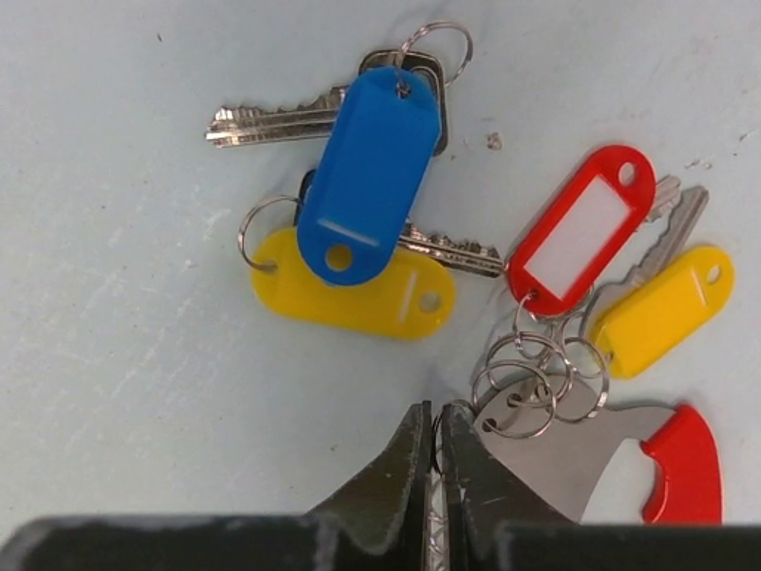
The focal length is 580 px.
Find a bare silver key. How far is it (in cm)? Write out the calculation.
Pixel: (695, 198)
Edges: (583, 334), (707, 191)
Span in the image = √((707 − 583)² + (334 − 191)²) = 189 px
Real span ≈ 5.2 cm
Depth = focal length × real span / span in the image = 580 × 5.2 / 189 = 16.0 cm
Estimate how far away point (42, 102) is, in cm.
11.3
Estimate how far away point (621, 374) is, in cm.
16.5
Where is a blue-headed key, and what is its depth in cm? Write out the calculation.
Pixel: (386, 129)
Edges: (327, 282), (409, 71)
Span in the image = √((409 − 327)² + (282 − 71)²) = 226 px
Real span ≈ 4.9 cm
Depth = focal length × real span / span in the image = 580 × 4.9 / 226 = 12.6 cm
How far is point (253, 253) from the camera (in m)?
0.132
